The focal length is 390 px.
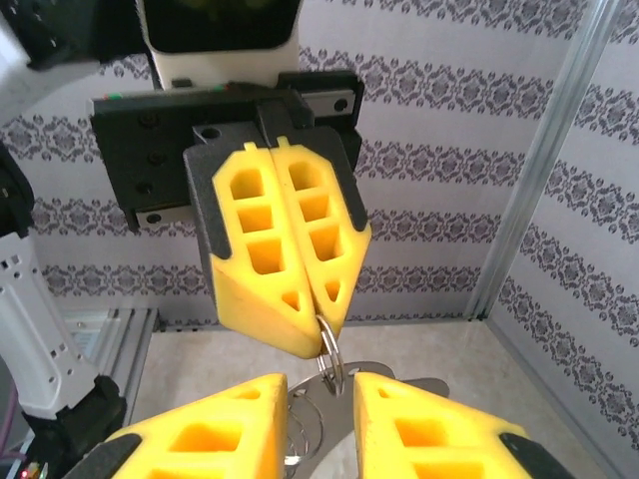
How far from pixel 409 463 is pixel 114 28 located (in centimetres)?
22.7

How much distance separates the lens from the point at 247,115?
0.14 m

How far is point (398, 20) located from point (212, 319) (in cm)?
65.3

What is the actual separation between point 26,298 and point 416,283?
0.72 m

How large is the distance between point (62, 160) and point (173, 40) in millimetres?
612

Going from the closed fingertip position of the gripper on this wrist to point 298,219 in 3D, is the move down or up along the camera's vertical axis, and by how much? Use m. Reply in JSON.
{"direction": "up", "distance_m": 0.043}

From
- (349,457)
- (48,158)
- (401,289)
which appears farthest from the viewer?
(401,289)

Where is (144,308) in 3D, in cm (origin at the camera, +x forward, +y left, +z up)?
(78.0, 35.0, -13.0)

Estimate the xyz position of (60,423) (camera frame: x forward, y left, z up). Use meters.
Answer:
(0.409, 0.273, -0.190)

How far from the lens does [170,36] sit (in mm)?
120

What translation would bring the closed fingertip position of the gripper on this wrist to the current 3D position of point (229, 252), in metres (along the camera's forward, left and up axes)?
(0.016, 0.026, 0.033)

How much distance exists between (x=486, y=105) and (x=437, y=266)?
13.76 inches

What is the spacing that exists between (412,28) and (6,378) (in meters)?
0.83

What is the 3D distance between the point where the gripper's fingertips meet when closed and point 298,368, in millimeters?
639

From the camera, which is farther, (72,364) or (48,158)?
(48,158)

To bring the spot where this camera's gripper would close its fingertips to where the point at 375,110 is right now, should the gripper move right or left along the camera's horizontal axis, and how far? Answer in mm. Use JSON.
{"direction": "right", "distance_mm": 95}

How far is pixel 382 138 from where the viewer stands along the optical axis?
69.4 cm

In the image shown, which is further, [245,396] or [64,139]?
[64,139]

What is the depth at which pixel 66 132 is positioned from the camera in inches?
23.36

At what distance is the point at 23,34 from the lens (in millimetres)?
203

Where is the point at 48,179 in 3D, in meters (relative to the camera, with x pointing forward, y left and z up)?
(0.623, 0.435, 0.104)

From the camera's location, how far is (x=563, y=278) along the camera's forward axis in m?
0.73

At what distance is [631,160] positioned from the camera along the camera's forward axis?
0.61 meters

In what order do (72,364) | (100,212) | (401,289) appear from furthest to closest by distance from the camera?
(401,289)
(100,212)
(72,364)

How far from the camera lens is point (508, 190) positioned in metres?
0.80

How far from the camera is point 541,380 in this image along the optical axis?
2.488 ft
